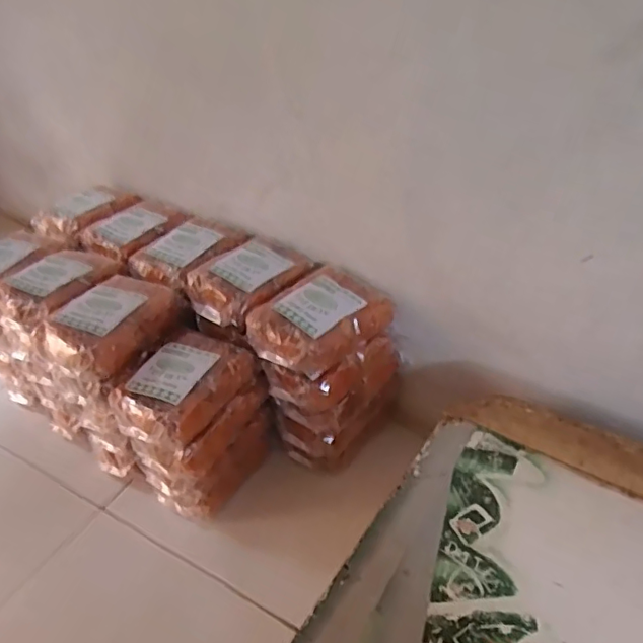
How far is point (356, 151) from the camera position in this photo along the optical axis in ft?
2.400

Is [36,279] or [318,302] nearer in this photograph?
[318,302]

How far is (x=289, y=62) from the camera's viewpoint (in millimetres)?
726

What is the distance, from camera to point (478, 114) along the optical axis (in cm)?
59.7

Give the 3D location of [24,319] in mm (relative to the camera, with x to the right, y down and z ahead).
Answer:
(-437, -2, 838)

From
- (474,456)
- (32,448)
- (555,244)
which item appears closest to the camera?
(555,244)

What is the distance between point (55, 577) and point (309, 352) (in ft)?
1.581

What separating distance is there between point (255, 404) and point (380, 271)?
0.268 meters

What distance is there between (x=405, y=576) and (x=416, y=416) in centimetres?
40.2

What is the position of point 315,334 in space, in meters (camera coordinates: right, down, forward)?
(-0.007, 0.017, 0.740)

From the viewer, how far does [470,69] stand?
1.879 feet

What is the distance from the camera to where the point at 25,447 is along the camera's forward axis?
43.12 inches

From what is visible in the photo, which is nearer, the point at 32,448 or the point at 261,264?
the point at 261,264

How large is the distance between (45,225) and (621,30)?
975 millimetres

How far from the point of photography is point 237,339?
823 millimetres

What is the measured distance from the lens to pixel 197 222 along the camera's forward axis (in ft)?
3.282

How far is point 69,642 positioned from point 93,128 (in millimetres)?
947

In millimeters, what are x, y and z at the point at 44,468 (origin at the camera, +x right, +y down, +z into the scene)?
(-533, 281, 1092)

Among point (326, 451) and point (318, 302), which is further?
point (326, 451)

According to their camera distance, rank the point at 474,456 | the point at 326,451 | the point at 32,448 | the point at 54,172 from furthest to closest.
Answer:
the point at 54,172
the point at 32,448
the point at 326,451
the point at 474,456

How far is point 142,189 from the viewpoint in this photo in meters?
1.138

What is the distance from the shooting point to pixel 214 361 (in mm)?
798

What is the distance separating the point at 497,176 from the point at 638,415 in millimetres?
319
